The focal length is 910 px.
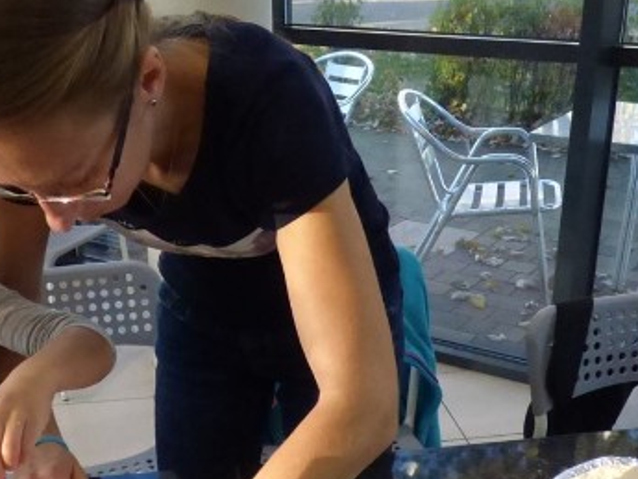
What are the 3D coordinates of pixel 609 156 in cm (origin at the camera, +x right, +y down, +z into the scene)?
(86, -24, 278)

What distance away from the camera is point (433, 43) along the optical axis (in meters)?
2.91

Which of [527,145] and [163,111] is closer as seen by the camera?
[163,111]

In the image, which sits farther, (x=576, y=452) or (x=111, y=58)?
(x=576, y=452)

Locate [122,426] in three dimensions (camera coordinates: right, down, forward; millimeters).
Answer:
(-612, 583, 2766)

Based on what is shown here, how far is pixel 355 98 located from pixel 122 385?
126 cm

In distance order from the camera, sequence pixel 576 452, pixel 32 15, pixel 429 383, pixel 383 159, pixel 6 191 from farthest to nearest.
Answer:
pixel 383 159
pixel 429 383
pixel 576 452
pixel 6 191
pixel 32 15

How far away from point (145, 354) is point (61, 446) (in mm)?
2200

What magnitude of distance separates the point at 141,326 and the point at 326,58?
71.4 inches

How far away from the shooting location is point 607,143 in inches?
108

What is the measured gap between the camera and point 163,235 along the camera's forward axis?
117cm

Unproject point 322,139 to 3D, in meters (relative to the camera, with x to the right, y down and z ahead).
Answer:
(0.00, -0.10, 0.97)

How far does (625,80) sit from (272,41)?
1.89 metres

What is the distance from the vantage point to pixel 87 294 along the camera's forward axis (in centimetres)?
159

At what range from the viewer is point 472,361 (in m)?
3.12

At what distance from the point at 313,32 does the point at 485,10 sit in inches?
22.8

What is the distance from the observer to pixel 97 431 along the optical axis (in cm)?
273

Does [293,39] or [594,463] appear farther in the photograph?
[293,39]

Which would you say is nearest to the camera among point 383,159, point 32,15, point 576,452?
point 32,15

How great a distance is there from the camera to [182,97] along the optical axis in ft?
3.39

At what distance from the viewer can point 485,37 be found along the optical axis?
9.26ft

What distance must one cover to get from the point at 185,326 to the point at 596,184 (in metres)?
1.74

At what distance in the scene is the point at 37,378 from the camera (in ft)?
3.58
